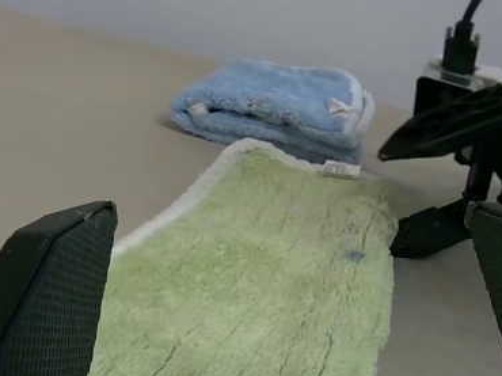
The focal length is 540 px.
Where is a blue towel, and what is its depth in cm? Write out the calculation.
Position in the image: (310, 111)
Endpoints: (187, 87), (368, 124)
Span in the image = sqrt((368 - 187)**2 + (124 - 87)**2) = 185 px
Actual span ~ 13.0 cm
Distance from the camera = focal length * actual span / span in the image = 540 * 13.0 / 185 = 37.9 cm
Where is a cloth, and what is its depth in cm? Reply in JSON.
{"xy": [243, 330], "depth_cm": 20.2}
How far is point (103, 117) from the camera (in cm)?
39.1
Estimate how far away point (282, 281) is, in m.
0.235
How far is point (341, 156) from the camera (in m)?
0.363
